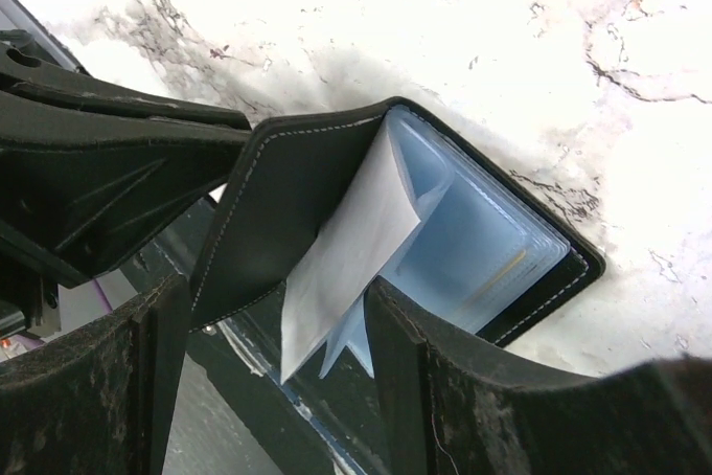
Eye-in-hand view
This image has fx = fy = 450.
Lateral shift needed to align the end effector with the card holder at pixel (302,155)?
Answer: 0.9 centimeters right
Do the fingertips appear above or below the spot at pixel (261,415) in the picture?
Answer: Above
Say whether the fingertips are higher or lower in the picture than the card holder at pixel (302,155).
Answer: Lower
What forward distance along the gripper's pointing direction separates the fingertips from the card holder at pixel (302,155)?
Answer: Roughly 2.4 centimeters
